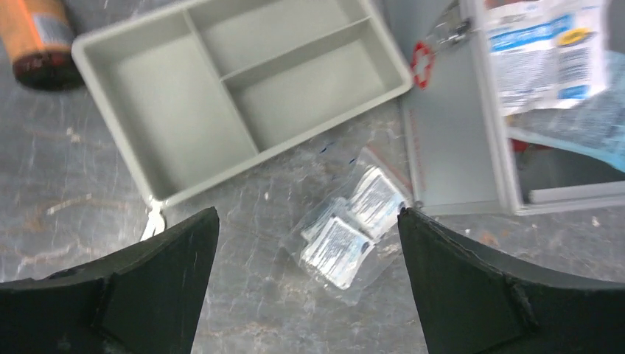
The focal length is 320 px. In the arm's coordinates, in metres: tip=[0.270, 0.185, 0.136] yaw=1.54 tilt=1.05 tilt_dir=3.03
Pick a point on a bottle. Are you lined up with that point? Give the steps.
Bottle: pixel (35, 29)
Going straight down, the gripper lands at: (287, 220)
Error right in the image ≈ -0.182 m
Error up in the image ≈ 0.130 m
Image right, in the arm's axes = (cos(yaw), sin(yaw)) = (cos(1.54), sin(1.54)) = (0.031, 1.000)
Image up, in the arm's axes = (-sin(yaw), cos(yaw)) = (-1.000, 0.031)
Move = error right × image right + error up × image up = -0.182 × (0.031, 1.000) + 0.130 × (-1.000, 0.031) = (-0.136, -0.178) m
Goal = tip + move = (0.270, 0.185) + (-0.136, -0.178) = (0.134, 0.007) m
Distance to move = √((-0.136)² + (-0.178)²) = 0.224 m
Lined up (within 0.02 m)? 0.224 ≥ 0.02, so no
